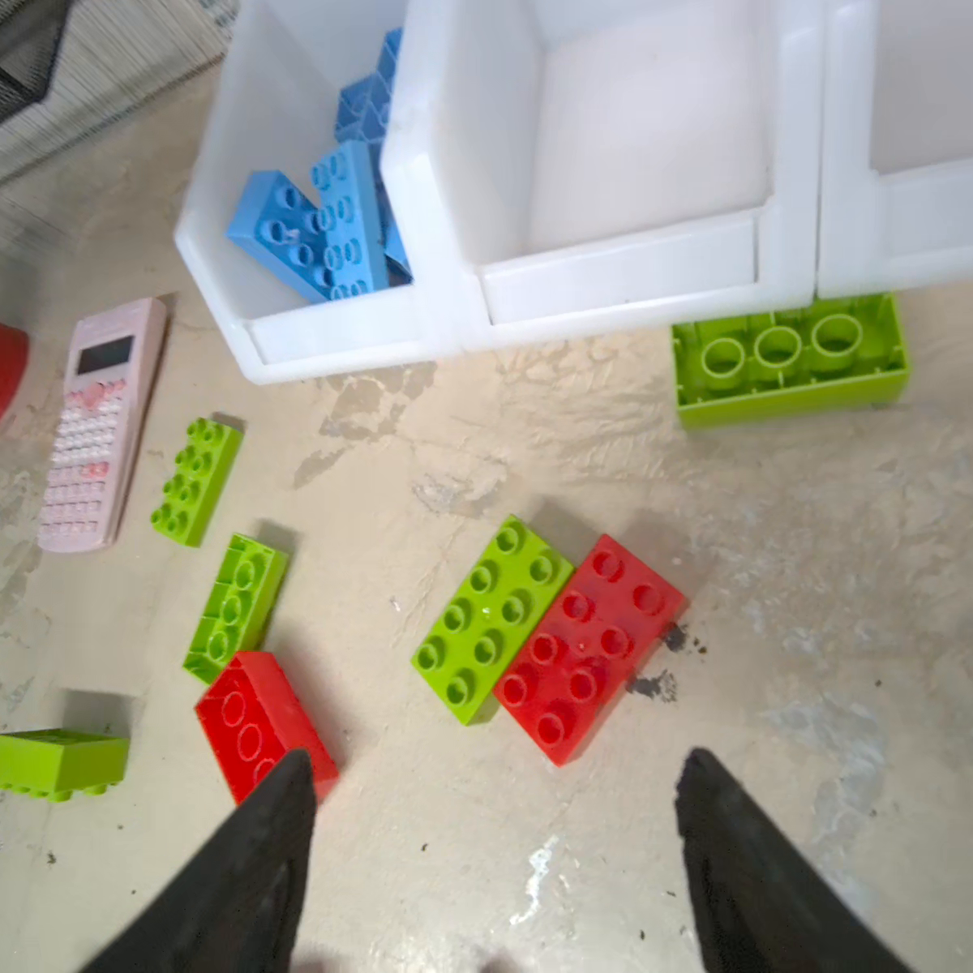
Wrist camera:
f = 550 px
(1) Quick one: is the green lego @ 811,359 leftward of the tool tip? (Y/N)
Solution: N
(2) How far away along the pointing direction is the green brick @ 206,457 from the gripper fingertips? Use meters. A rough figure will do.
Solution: around 0.21 m
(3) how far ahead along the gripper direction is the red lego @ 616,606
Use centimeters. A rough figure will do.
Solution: around 8 cm
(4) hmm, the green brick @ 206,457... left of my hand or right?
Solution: left
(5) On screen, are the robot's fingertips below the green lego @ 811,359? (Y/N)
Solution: Y
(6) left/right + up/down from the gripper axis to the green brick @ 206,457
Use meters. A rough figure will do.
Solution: 0.15 m to the left and 0.04 m down
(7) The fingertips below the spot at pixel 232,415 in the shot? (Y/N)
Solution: Y
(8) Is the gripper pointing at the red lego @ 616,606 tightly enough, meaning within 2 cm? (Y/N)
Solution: N
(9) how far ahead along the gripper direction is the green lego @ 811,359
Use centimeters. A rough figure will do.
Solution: around 11 cm
